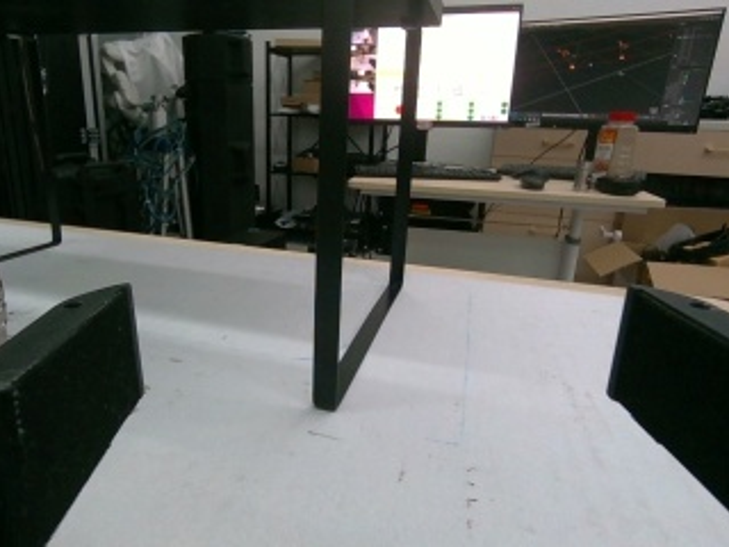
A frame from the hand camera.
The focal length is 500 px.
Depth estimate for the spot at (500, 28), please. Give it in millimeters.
1520 millimeters
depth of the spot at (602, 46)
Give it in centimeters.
148.6 centimeters
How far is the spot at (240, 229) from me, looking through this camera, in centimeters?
257.3 centimeters
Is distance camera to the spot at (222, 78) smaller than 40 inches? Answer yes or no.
no
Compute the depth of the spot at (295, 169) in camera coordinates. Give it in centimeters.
315.7 centimeters
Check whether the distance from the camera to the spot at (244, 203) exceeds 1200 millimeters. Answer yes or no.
yes
